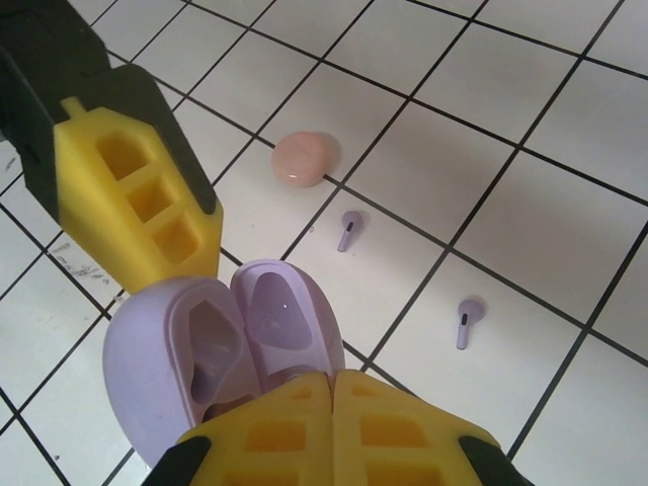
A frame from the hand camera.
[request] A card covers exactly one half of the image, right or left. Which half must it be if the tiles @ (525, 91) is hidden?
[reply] right
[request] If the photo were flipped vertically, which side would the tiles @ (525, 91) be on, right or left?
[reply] right
